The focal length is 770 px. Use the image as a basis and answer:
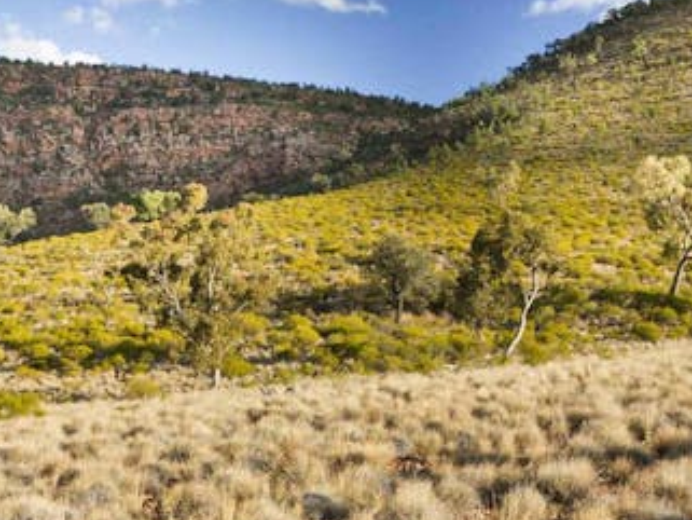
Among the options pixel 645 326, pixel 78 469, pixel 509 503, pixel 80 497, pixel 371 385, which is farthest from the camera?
pixel 645 326

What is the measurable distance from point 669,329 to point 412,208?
30.6 metres

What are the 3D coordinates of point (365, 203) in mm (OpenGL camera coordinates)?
(1678, 4806, -65974)

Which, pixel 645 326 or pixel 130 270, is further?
pixel 645 326

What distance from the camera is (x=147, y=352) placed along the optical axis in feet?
108

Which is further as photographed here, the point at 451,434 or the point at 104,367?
the point at 104,367

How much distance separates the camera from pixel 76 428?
1623 cm

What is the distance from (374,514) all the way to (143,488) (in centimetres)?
397

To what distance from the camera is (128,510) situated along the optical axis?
9245 millimetres

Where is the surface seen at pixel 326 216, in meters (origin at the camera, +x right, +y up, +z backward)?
(-1.58, 3.49, -62.34)

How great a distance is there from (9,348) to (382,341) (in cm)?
1646

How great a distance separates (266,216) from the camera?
63.2m

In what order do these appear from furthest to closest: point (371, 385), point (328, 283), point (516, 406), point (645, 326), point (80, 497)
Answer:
1. point (328, 283)
2. point (645, 326)
3. point (371, 385)
4. point (516, 406)
5. point (80, 497)

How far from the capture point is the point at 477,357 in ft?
103

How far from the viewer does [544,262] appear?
108 ft

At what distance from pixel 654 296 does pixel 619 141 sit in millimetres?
35313

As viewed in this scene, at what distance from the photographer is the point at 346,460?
11384 millimetres

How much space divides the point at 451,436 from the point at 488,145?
67.2 meters

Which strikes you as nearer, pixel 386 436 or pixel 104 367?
pixel 386 436

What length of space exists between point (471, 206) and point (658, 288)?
75.6ft

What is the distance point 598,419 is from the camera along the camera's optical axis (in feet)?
40.4

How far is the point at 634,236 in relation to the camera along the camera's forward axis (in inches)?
1950

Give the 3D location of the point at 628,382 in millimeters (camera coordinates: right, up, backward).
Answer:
(6060, -2643, -16478)
